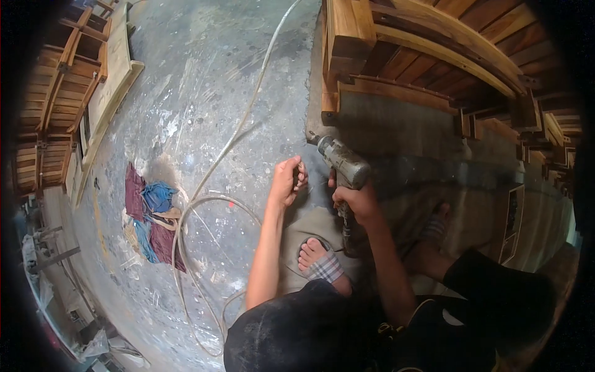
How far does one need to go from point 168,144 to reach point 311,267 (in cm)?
60.5

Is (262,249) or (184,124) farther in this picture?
(184,124)

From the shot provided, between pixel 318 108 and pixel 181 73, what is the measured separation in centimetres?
51.5

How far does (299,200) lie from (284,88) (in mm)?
322

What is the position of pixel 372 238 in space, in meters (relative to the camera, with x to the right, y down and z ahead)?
(0.145, 0.100, 0.348)

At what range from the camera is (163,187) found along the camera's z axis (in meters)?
0.533

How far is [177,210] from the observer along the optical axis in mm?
544

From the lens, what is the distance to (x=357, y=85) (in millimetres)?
441

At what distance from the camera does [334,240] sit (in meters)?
0.510

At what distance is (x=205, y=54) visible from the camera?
18.93 inches

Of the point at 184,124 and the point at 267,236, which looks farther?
the point at 184,124

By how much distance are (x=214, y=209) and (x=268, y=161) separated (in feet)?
0.743

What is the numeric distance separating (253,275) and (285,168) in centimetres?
24.2

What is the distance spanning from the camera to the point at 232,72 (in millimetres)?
490

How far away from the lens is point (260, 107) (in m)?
0.498

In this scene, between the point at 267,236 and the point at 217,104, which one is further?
the point at 217,104

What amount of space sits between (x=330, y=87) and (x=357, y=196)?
291 millimetres

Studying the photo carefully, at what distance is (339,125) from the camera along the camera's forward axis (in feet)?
1.603

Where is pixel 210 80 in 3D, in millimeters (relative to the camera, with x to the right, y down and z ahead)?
(-286, -345, 492)

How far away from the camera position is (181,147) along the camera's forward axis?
527mm

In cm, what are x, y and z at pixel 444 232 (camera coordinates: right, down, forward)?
(43.9, 13.4, 43.8)
